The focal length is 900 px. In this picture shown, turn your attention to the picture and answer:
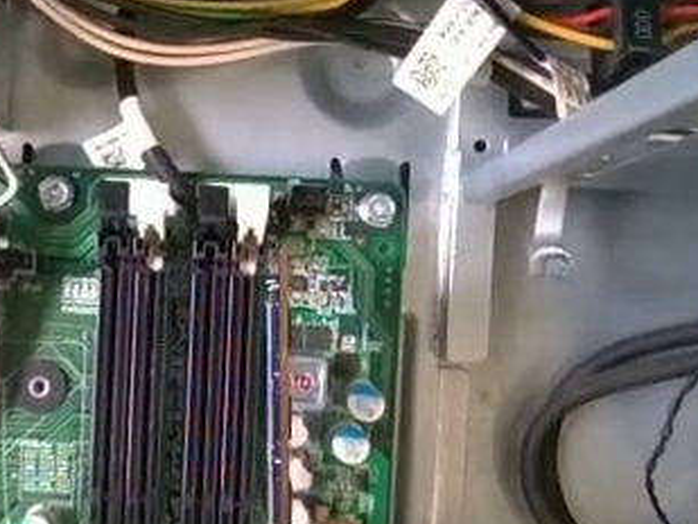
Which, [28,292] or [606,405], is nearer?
[28,292]

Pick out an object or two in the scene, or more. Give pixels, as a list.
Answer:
- ram [283,450]

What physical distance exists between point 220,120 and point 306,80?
0.074 ft

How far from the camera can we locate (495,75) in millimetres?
210

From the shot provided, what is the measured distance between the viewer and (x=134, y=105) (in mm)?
198

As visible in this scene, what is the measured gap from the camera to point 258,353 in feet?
0.64

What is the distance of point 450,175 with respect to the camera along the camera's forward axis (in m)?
0.22

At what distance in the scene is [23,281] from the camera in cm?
19.2

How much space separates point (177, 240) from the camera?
7.59 inches

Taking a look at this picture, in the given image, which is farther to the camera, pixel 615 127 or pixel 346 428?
pixel 346 428

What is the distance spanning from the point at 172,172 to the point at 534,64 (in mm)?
81

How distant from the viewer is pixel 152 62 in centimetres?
19.9

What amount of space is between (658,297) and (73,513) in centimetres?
14.9

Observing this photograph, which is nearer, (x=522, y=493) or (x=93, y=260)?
(x=93, y=260)

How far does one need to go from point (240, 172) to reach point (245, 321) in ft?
0.12

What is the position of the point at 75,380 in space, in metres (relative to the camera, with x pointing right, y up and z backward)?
(-0.061, -0.026, -0.193)

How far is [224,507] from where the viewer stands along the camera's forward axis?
19.0 centimetres

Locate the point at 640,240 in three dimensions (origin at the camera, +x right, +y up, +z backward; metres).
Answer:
(0.070, 0.005, -0.230)
